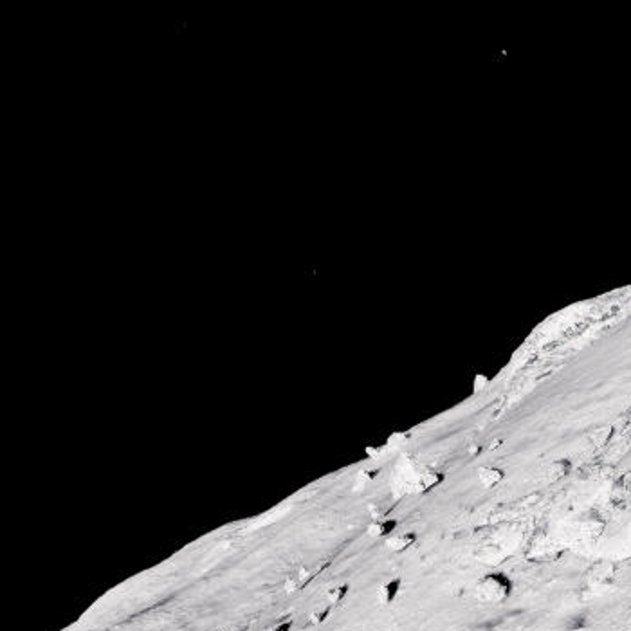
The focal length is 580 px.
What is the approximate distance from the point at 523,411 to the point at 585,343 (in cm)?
629

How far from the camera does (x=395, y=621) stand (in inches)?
375

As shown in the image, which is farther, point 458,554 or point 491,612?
point 458,554

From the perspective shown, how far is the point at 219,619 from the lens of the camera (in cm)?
5989

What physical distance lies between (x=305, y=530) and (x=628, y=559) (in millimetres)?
74060

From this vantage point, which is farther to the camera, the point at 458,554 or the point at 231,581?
the point at 231,581

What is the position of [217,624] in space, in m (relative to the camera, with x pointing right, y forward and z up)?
(-10.28, 58.25, -32.91)

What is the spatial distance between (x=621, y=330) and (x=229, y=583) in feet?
225

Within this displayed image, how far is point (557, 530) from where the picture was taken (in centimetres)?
779

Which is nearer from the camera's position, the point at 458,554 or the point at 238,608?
the point at 458,554

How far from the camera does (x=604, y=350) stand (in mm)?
15835

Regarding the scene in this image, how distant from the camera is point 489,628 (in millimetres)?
7543

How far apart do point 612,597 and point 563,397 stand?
8.37 metres

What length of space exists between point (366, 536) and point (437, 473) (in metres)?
2.85

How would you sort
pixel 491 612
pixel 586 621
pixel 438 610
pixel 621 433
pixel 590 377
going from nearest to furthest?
pixel 586 621
pixel 491 612
pixel 438 610
pixel 621 433
pixel 590 377

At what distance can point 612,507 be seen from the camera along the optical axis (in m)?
7.74

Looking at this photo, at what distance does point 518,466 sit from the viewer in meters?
12.2

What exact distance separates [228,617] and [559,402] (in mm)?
55882

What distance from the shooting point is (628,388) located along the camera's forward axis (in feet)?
39.1

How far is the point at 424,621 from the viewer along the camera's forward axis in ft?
29.1

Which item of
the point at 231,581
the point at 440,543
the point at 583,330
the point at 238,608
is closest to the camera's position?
the point at 440,543

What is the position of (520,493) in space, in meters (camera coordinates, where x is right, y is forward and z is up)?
(4.01, 10.87, -3.54)

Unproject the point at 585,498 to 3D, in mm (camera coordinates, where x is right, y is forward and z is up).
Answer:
(3939, 8067, -2718)
